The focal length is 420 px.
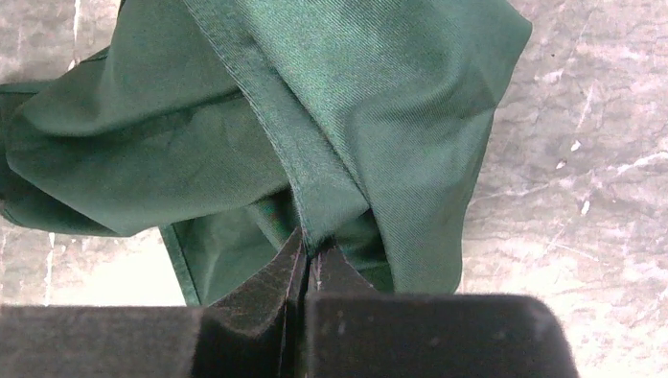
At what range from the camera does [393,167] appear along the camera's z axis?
147 millimetres

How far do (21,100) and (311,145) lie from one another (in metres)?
0.233

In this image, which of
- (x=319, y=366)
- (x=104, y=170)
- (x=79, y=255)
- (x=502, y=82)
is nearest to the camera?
(x=319, y=366)

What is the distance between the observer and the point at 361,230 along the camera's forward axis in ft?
0.502

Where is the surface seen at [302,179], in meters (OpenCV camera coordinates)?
(-0.010, -0.003, 0.129)

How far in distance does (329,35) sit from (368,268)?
86mm

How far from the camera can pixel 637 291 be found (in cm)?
26.4

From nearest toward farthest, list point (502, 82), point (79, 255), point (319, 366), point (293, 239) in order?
point (319, 366), point (293, 239), point (502, 82), point (79, 255)

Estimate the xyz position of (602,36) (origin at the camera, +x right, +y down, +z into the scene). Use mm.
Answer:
(163, -92, 250)

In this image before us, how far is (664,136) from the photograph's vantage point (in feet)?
0.835

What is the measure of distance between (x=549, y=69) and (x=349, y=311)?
269 mm

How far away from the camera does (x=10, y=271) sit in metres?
0.277

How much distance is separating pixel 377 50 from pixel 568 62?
173 mm

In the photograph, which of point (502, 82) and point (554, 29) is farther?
point (554, 29)

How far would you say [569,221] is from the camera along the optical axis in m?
0.262

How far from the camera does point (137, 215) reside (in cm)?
20.9

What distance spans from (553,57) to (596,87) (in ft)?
0.107

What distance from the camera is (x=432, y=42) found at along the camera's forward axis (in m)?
0.145

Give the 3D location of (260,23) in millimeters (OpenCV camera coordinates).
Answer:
(-24, -54, 135)

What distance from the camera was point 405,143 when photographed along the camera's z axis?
0.149 metres

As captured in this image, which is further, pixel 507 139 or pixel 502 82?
pixel 507 139

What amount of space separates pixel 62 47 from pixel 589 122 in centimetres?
33.5

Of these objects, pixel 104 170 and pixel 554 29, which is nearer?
pixel 104 170
